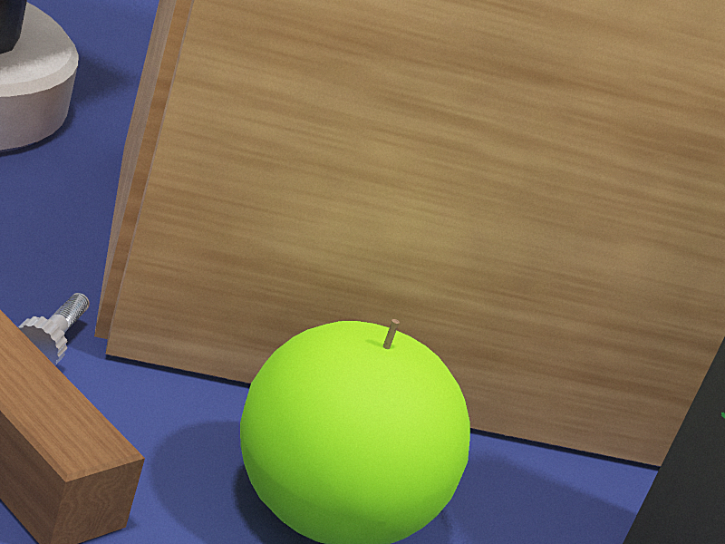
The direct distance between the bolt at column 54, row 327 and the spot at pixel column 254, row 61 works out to 12.1 centimeters.
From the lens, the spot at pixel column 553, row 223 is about 52.4 centimeters away.
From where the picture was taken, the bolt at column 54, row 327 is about 51.5 centimeters away.
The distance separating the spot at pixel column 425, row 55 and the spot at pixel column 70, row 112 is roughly 27.8 centimeters.
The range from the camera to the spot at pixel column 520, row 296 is 53.9 centimeters.
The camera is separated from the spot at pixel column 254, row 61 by 48.4 centimeters.
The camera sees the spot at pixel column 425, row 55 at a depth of 48.8 centimeters.
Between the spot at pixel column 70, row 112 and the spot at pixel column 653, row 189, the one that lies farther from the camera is the spot at pixel column 70, row 112.
